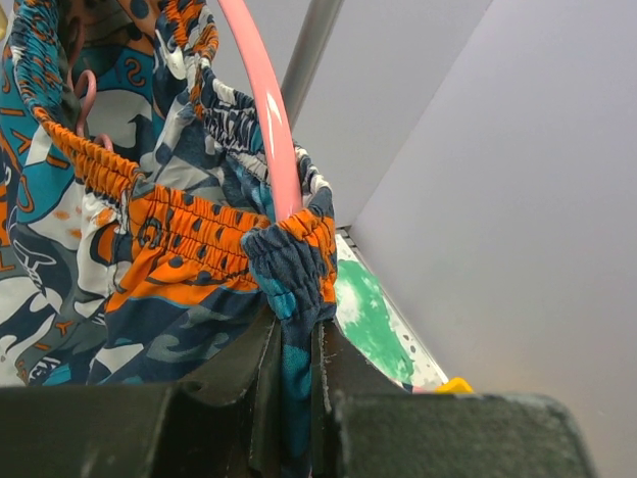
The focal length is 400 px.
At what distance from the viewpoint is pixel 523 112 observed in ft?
2.11

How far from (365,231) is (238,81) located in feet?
1.71

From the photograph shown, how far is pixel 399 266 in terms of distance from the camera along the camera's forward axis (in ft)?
2.88

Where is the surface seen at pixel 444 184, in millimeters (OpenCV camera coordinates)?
(245, -106, 769)

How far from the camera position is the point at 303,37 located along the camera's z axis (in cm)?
25.7

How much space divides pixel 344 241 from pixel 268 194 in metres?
0.77

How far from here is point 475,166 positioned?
71.8 centimetres

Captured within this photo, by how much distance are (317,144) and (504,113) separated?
1.053ft

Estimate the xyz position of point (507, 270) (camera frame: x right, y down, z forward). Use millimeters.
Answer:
(330, 54, 685)

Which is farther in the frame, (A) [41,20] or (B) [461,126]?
(B) [461,126]

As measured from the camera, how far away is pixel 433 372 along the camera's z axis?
2.466 feet

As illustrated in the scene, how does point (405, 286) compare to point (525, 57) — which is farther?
point (405, 286)

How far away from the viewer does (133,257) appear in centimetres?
16.6

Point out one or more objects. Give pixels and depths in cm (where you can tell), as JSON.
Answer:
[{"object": "hanger", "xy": [263, 106]}, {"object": "shorts", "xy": [143, 249], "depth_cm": 16.0}]

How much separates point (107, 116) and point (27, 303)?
10.8 centimetres

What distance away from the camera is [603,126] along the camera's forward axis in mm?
555

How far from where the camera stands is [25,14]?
0.18 metres

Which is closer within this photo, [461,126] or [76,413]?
[76,413]
